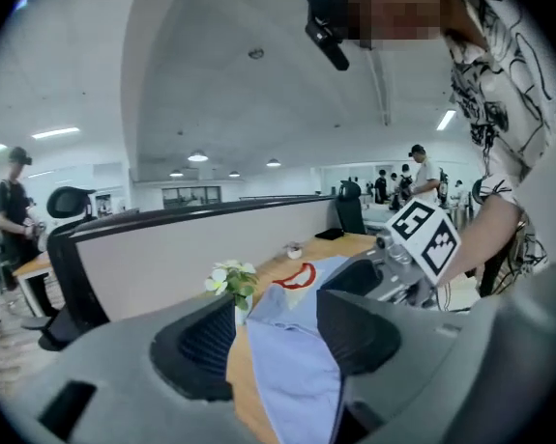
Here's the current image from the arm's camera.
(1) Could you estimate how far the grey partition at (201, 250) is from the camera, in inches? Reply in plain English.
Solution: The distance between the lens and the grey partition at (201, 250) is 15.6 in.
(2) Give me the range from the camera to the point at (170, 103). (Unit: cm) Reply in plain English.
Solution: From the viewpoint of this photo, the point at (170, 103) is 236.5 cm away.
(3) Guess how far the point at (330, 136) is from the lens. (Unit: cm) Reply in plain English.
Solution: Measured from the camera, the point at (330, 136) is 500.3 cm away.
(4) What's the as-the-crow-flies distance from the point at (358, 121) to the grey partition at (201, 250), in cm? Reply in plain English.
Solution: In the real scene, the point at (358, 121) and the grey partition at (201, 250) are separated by 590.0 cm, point to point.
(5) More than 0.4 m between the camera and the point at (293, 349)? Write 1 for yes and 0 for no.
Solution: 0
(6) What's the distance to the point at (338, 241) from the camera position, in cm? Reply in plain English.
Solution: From the lens, the point at (338, 241) is about 85.5 cm away.
